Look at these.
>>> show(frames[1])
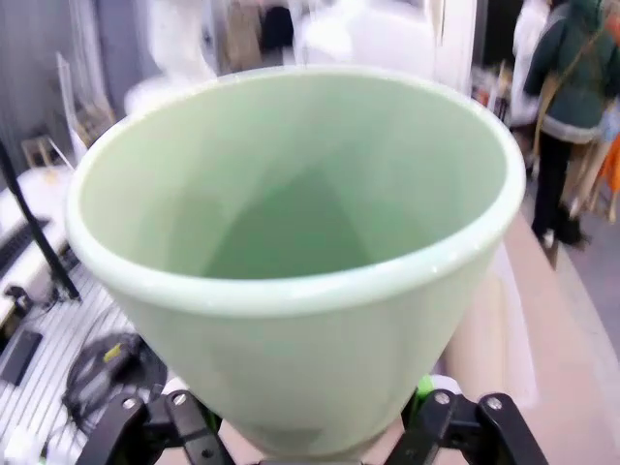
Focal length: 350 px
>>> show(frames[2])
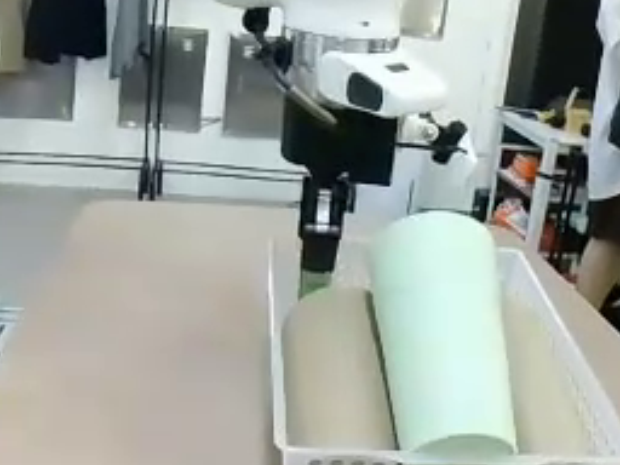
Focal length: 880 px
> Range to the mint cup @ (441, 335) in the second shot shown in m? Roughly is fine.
0.5 metres
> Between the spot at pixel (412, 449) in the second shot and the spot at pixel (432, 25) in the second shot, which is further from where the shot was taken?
The spot at pixel (432, 25) in the second shot
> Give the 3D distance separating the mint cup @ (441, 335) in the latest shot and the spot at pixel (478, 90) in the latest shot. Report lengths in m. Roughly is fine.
3.7 metres
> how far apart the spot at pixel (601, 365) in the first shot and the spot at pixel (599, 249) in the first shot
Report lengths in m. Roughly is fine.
1.0 metres
